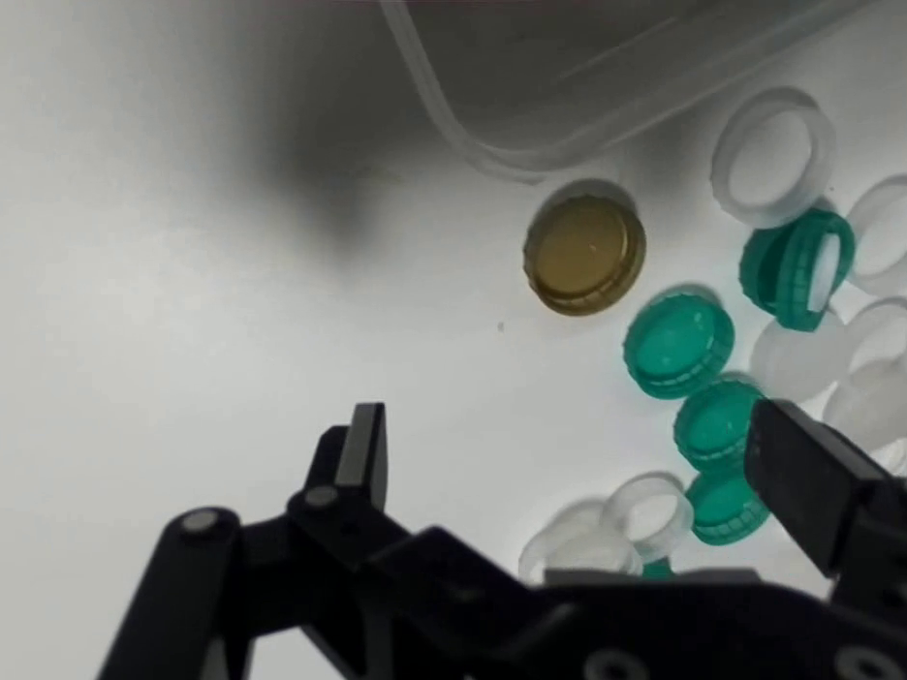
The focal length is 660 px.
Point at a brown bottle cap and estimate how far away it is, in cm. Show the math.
Position in the image: (584, 254)
Edge pixels: (537, 297), (630, 204)
Apparent size = sqrt((630 - 537)^2 + (297 - 204)^2) = 132 px
True size ≈ 4.3 cm
Distance from the camera = focal length * true size / apparent size = 660 * 4.3 / 132 = 21.5 cm
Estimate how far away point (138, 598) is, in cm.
9.0
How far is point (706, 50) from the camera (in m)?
0.201
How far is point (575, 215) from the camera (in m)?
0.216
